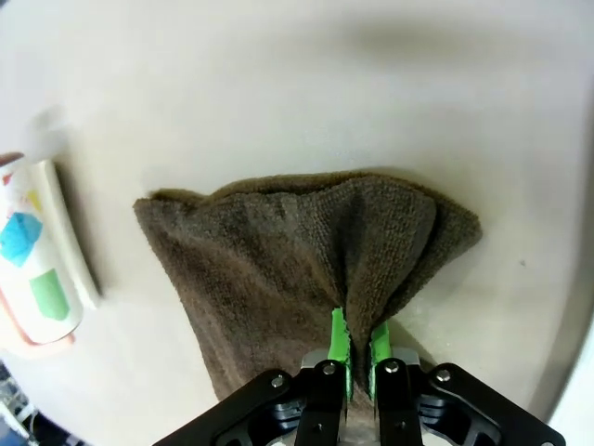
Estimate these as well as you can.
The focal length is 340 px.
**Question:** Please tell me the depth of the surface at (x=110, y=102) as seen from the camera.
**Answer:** roughly 150mm

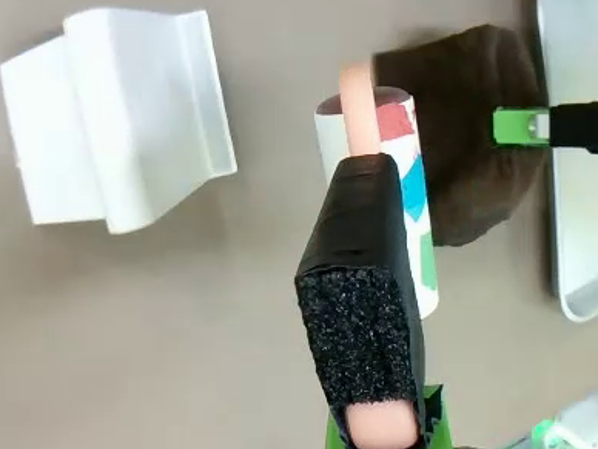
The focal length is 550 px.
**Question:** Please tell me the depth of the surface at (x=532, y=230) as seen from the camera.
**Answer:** roughly 523mm

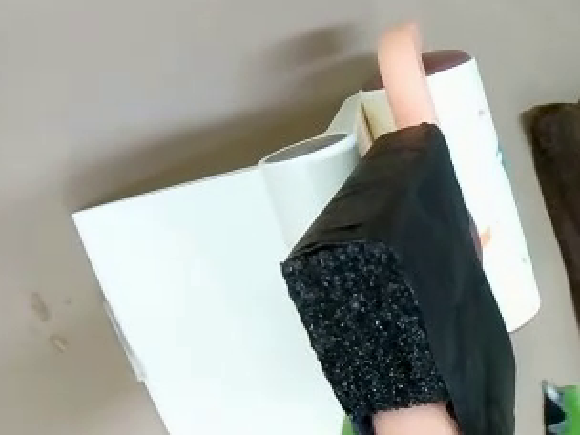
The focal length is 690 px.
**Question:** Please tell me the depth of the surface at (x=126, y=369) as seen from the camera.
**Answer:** roughly 248mm

